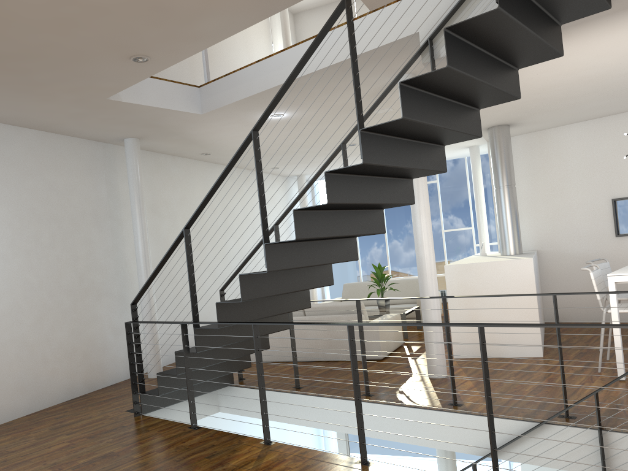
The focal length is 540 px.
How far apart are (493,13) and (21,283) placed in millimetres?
4088

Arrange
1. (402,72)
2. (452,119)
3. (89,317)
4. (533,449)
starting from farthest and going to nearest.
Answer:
1. (89,317)
2. (402,72)
3. (533,449)
4. (452,119)

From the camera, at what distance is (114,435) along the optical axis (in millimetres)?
3632

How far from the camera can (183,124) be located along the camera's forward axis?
5122mm

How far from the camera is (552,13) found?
2747 millimetres

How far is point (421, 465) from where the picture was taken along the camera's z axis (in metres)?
4.63

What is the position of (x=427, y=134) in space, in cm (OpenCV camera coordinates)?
(62, -63, 295)

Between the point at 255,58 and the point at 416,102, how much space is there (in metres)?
2.27

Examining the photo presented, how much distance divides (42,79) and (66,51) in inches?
20.8

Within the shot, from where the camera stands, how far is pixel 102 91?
12.9ft

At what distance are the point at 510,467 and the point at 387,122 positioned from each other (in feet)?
9.72

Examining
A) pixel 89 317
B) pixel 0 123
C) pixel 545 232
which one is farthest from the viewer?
pixel 545 232

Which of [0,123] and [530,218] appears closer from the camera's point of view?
[0,123]

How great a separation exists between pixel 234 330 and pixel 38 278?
6.52ft

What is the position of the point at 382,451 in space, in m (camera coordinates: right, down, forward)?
(0.62, 1.80, 4.87)

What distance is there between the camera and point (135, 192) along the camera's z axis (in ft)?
17.8

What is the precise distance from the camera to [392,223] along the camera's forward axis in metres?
9.66

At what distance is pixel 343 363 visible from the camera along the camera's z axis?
5186 millimetres

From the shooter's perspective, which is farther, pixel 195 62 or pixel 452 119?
pixel 195 62

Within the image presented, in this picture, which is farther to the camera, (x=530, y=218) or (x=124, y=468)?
(x=530, y=218)

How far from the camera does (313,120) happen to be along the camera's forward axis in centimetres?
547

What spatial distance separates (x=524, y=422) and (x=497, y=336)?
1.65m

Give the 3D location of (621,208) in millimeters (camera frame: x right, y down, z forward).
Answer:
(3289, -438, 5815)
